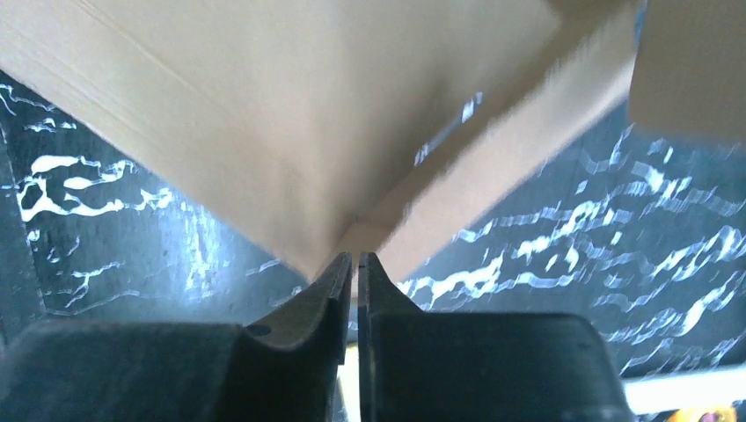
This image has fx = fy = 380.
The straight-line distance between the gripper tips and the white pipe at pixel (703,389) is 39.7 centimetres.
Ignoring sideways offset, the cardboard at pixel (278,101) is ahead of the fingertips along the tool axis by 14.0 centimetres.
The cardboard at pixel (278,101) lies to the gripper's left.
